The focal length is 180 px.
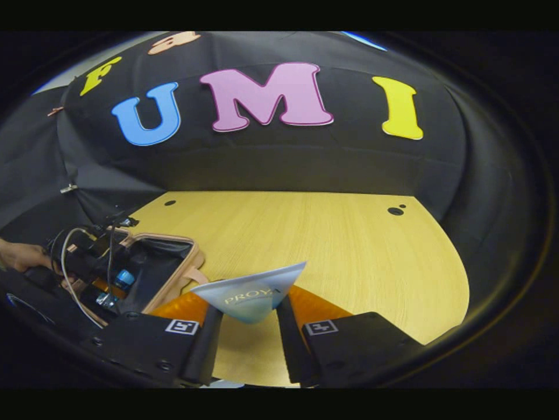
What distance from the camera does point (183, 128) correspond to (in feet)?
1.680

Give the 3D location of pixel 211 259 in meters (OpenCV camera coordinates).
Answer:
(-0.156, 0.131, 0.372)

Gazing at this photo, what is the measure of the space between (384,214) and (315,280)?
360mm

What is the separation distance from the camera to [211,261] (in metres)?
0.366

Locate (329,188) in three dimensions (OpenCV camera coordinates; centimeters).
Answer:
(19.1, -9.2, 63.7)

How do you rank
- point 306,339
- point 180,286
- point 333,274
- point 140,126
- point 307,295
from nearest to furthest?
point 306,339 < point 307,295 < point 180,286 < point 333,274 < point 140,126

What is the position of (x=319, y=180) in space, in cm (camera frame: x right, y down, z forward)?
(15.0, -12.1, 62.0)

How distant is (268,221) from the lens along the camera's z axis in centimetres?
49.4

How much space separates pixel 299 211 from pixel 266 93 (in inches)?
17.21

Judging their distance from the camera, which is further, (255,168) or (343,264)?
(255,168)

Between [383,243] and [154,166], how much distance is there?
0.923m

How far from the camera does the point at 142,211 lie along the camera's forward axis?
0.635 meters

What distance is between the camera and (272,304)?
102mm

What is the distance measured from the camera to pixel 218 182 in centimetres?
68.5

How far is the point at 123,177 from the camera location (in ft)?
1.792

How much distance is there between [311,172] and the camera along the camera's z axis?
1.987 ft

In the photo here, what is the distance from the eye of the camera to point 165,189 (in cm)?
73.4

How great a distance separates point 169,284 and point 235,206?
393 millimetres

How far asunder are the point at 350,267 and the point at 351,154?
41.1 centimetres

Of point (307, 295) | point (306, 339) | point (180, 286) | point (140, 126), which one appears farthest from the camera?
point (140, 126)

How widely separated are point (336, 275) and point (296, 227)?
0.622 ft

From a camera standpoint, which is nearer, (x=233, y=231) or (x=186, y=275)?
(x=186, y=275)

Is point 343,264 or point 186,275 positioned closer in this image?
point 186,275
